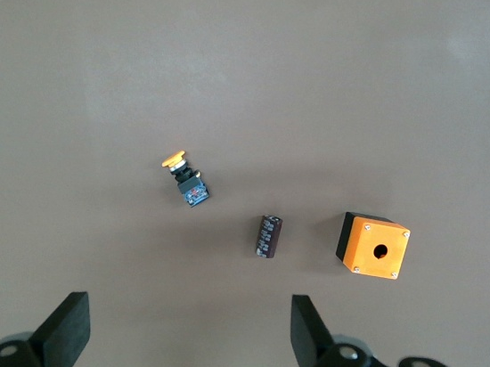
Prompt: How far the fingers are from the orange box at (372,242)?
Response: It measures 408 mm.

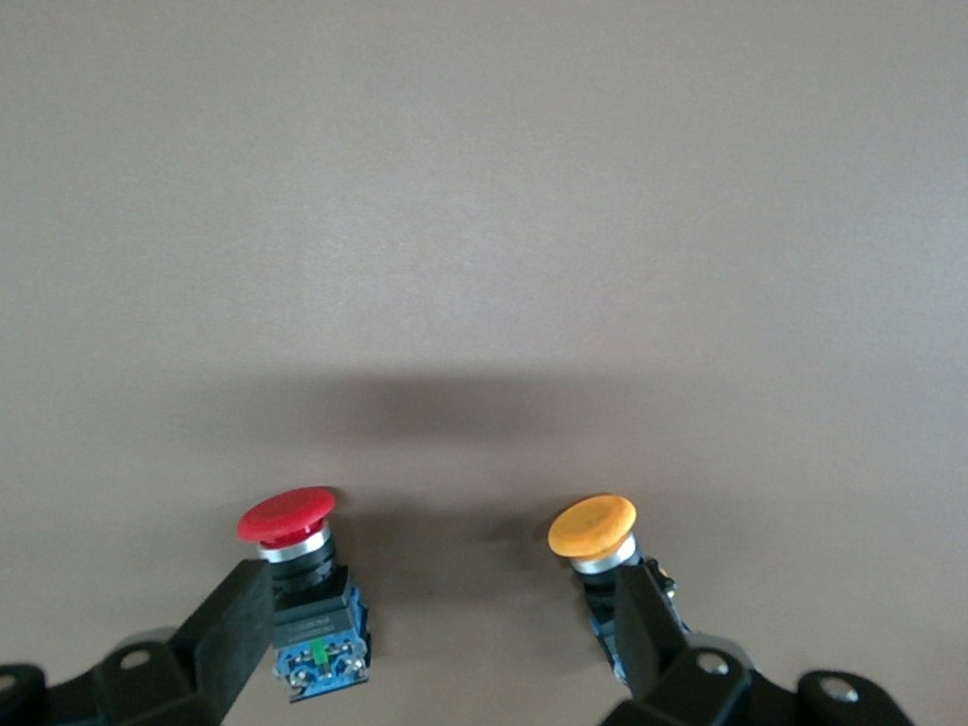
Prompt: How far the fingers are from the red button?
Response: It measures 96 mm.

